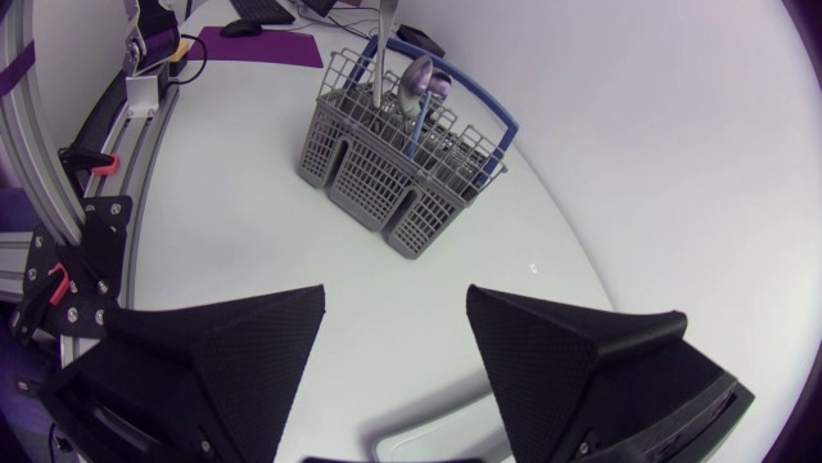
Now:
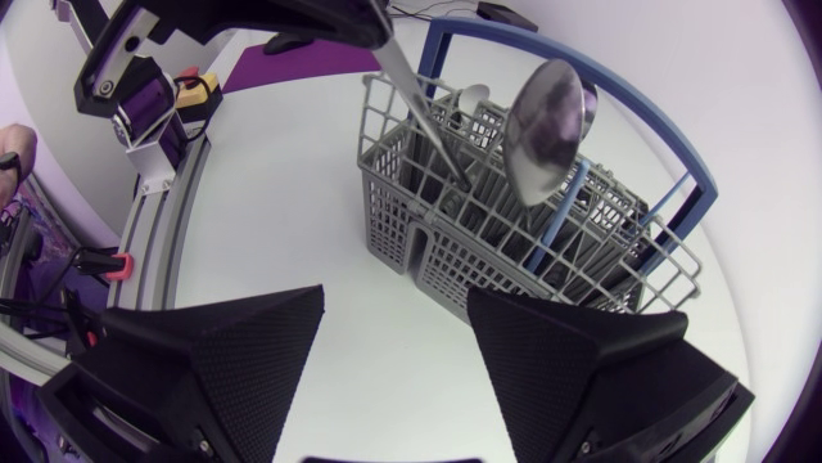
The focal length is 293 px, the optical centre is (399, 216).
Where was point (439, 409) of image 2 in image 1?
[345, 280]
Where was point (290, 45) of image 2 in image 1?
[243, 33]
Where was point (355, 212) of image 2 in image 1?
[288, 154]
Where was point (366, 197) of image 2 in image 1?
[312, 126]
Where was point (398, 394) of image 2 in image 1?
[316, 266]
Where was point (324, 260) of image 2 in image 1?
[263, 183]
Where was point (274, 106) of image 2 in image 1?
[230, 77]
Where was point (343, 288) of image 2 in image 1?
[279, 197]
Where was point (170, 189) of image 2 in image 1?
[153, 117]
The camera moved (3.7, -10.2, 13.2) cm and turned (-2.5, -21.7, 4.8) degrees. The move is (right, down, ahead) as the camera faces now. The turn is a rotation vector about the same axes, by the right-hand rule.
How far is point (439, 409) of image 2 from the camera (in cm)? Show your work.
Match in image 1: (345, 280)
Lens distortion: too large to triangulate
Depth by eye ≈ 20.6 cm
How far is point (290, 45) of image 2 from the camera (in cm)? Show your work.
Match in image 1: (243, 33)
Lens distortion: too large to triangulate
Depth by eye ≈ 55.7 cm
